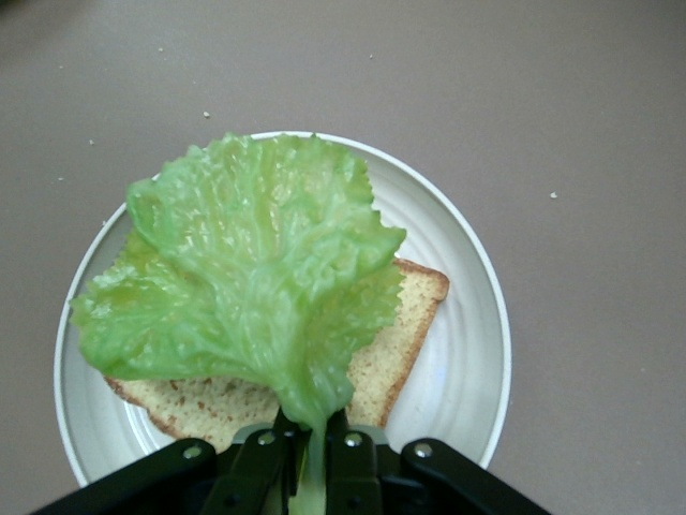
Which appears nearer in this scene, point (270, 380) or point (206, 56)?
point (270, 380)

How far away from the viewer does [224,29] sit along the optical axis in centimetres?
24.7

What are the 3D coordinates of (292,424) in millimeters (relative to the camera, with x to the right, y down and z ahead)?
(-17, 52, 130)

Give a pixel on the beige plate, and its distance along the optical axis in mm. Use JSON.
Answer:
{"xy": [473, 354], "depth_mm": 185}

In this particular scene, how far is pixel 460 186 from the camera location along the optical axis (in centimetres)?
22.0

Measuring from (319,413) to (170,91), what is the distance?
204 mm

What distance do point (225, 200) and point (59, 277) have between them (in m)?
0.149

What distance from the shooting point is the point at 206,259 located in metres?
0.120

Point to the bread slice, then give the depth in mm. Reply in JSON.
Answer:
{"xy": [390, 342], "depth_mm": 180}

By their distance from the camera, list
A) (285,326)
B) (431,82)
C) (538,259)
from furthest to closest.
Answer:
1. (431,82)
2. (538,259)
3. (285,326)

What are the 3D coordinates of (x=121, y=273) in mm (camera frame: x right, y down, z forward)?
(-73, 5, 135)

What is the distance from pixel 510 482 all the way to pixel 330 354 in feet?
0.397

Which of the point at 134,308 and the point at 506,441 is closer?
the point at 134,308

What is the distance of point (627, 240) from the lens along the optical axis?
210 millimetres

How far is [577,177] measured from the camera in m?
0.218

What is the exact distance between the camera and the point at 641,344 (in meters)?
0.199

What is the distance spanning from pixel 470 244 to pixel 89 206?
201 millimetres

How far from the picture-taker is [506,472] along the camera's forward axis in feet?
0.622

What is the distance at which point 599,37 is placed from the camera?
0.773ft
